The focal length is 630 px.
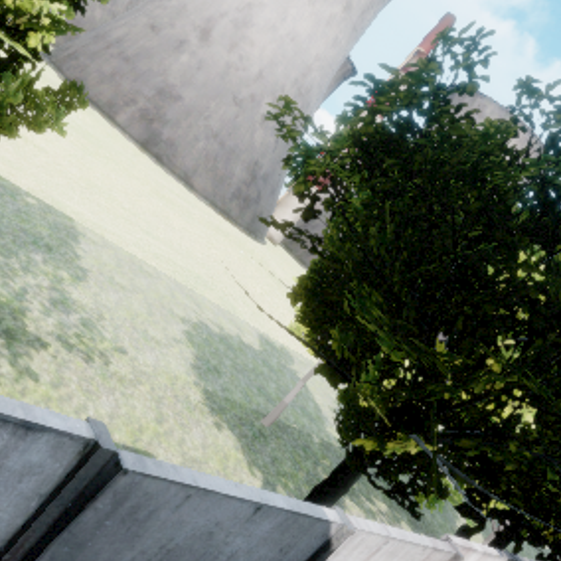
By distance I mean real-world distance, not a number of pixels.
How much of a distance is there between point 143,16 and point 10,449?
7956cm

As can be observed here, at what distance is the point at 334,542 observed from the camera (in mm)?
5706

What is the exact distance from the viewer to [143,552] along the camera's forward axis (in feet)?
14.1

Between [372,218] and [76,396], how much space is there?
683 centimetres

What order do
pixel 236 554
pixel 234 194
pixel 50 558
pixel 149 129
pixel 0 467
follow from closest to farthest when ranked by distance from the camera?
pixel 0 467, pixel 50 558, pixel 236 554, pixel 149 129, pixel 234 194

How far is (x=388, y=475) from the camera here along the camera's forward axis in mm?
11118

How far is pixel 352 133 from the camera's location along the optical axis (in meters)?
9.97

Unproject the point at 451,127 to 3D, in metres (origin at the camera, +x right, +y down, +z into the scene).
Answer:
(2.35, -2.14, 8.89)

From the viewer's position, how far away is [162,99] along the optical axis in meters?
69.5

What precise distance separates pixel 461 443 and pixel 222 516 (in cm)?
592

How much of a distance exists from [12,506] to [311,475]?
16.6 m

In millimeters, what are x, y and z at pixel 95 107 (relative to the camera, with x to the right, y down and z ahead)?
(-20315, -18950, 67425)

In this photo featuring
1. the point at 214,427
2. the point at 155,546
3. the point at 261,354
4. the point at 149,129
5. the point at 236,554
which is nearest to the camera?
the point at 155,546

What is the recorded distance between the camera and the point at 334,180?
1124 centimetres

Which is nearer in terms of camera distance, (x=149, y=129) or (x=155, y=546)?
(x=155, y=546)

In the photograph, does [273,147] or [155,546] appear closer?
[155,546]

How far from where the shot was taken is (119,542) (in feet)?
13.4

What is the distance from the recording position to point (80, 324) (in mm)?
15464

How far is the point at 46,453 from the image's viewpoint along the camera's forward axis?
348 cm

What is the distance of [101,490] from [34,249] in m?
15.1

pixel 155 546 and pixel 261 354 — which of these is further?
pixel 261 354

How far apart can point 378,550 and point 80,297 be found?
12.6 meters

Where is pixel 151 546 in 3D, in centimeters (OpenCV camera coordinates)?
(-89, 180, 430)
